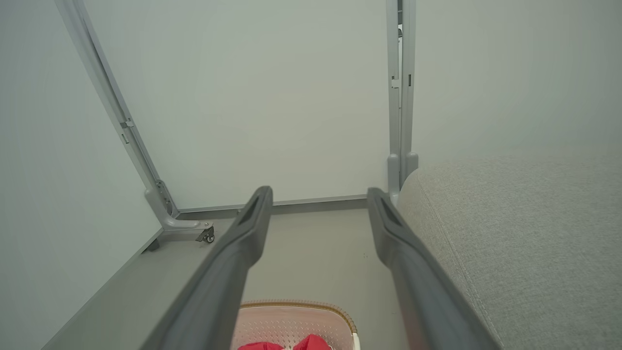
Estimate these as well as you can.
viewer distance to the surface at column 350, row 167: 0.902 m
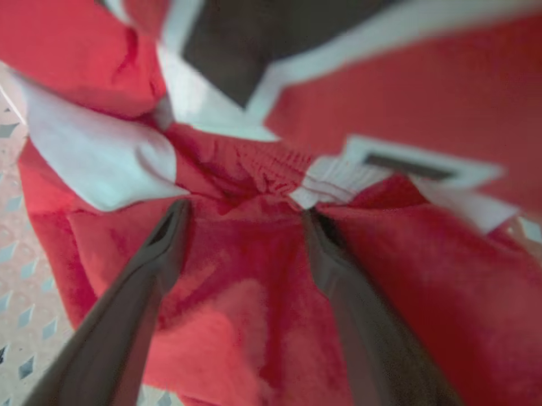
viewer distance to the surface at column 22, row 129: 0.094 m
